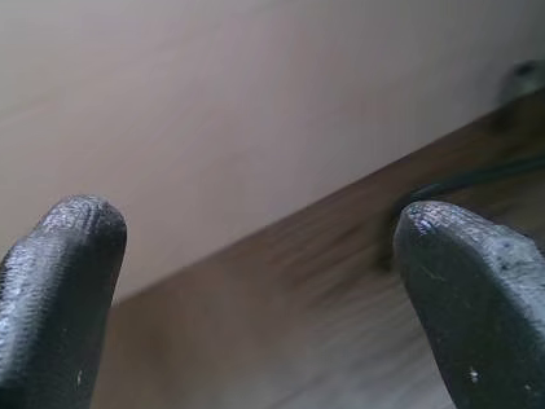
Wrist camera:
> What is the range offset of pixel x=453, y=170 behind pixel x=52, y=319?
Around 40 inches deeper.
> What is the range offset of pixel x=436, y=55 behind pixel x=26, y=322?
Around 37 inches deeper.
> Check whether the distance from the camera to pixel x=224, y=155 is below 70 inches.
Yep
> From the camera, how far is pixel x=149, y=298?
Its depth is about 39 inches.
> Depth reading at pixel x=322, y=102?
37 inches.
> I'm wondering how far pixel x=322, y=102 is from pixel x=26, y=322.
About 36 inches, straight-line.
